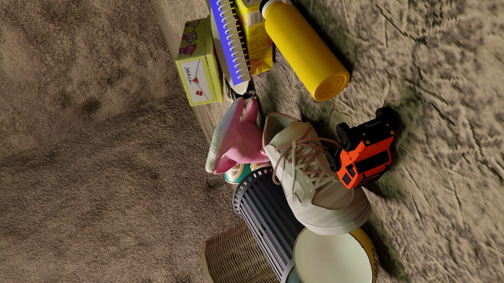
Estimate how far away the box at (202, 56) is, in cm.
82.8
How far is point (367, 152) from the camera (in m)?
0.327
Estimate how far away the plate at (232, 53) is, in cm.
69.2
